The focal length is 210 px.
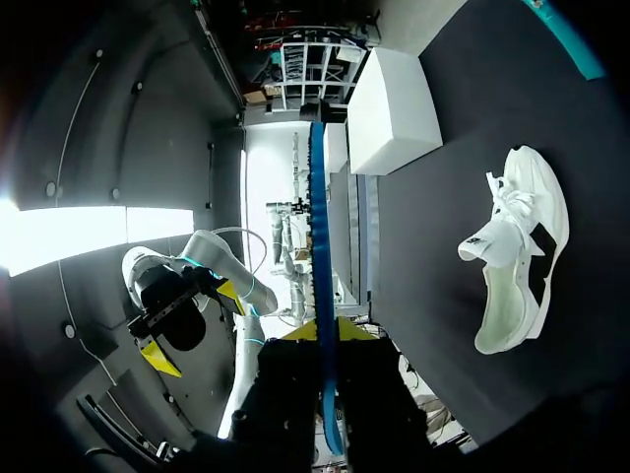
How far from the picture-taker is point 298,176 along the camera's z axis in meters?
3.902

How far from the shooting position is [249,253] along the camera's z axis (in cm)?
462.2

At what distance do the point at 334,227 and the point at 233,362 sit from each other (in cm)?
476.0

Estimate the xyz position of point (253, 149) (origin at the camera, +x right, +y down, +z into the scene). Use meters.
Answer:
(-1.827, -2.229, 4.357)

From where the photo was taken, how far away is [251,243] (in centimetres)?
473.3

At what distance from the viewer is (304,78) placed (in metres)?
2.837

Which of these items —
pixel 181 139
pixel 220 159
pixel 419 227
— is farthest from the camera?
pixel 220 159

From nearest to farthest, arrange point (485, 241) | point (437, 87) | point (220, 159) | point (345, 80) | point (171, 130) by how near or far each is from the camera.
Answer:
point (485, 241), point (437, 87), point (171, 130), point (345, 80), point (220, 159)

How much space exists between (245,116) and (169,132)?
227.6 centimetres

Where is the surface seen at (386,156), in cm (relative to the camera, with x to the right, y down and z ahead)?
(15.4, -23.5, 51.5)

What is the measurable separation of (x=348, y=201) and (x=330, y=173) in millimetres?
901

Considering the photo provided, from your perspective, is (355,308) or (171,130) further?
(171,130)

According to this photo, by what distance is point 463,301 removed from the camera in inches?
14.84

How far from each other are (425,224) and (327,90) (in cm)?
472.0

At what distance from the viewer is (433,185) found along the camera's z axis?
0.472 metres

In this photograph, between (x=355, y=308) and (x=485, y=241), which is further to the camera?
(x=355, y=308)

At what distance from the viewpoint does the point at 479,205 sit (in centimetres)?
32.1

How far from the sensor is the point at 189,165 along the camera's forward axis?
10.506 ft

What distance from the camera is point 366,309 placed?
2.172 m

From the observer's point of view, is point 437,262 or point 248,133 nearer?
point 437,262

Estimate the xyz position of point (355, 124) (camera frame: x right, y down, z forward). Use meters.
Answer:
(0.090, -0.407, 0.629)

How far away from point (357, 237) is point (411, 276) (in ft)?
2.279

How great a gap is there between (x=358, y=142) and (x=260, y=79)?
3543mm
